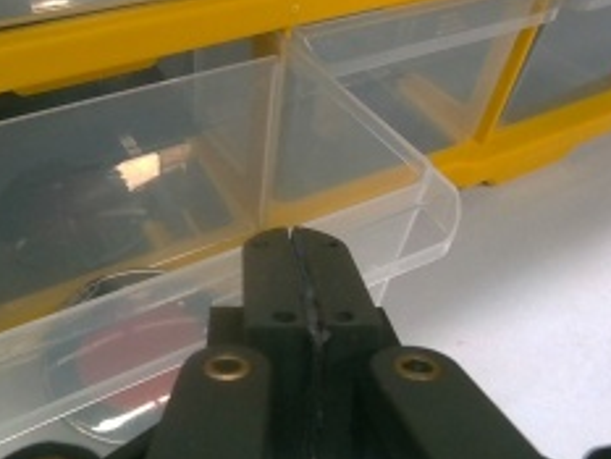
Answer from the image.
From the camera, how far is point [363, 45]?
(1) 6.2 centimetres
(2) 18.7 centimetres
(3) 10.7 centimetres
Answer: 2
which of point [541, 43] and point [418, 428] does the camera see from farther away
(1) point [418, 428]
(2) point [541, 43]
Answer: 2
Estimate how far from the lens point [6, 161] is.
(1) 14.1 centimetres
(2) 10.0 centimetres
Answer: 1
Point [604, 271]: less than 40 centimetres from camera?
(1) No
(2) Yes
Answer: 2
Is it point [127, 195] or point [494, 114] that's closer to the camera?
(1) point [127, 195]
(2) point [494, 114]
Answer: 1
